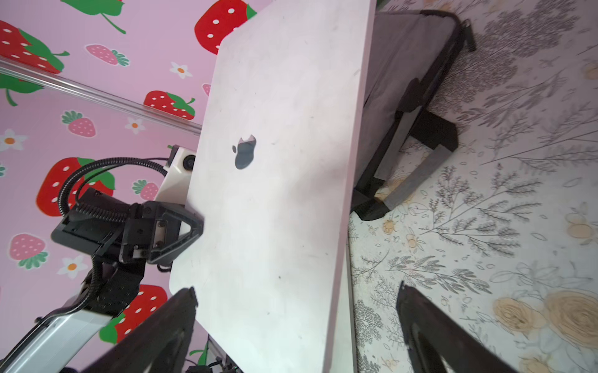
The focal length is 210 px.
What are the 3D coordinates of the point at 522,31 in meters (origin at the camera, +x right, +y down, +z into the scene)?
(0.249, -0.155, 0.229)

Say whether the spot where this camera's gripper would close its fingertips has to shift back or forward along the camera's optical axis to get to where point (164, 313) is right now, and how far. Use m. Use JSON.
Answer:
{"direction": "back", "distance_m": 0.018}

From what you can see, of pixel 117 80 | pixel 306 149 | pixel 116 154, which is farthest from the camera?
pixel 116 154

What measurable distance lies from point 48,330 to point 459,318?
1.712ft

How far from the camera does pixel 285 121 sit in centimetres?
15.3

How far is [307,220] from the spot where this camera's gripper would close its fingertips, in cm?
4.2

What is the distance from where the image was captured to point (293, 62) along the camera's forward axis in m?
0.16

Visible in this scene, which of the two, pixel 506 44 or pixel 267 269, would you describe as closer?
pixel 267 269

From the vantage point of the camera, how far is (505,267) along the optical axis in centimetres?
20.9

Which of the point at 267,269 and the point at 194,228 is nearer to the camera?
the point at 267,269

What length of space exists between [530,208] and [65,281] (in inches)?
40.71

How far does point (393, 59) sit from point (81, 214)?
1.520 ft

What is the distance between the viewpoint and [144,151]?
2.613 ft

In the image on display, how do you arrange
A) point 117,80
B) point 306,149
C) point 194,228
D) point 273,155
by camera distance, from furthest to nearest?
point 117,80 > point 194,228 > point 273,155 > point 306,149

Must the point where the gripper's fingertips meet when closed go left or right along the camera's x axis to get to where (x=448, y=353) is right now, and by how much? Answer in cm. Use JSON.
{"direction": "right", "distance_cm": 4.8}

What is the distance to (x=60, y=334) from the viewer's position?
0.29m

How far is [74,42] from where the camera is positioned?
21.87 inches

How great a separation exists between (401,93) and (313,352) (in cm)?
30.3

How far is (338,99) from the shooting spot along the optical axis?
12.2 cm

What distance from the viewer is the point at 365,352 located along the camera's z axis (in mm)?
307

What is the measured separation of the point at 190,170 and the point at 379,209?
0.27 metres

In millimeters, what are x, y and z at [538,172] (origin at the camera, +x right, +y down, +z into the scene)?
(235, -9, 202)

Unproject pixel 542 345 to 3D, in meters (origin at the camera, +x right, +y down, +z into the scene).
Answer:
(0.216, 0.133, 0.183)

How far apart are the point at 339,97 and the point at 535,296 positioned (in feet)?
0.82

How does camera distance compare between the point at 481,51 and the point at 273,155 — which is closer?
the point at 273,155

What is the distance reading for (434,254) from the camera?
0.849 feet

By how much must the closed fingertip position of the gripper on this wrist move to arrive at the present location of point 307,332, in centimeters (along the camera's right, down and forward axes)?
(0.6, 2.4, 1.6)
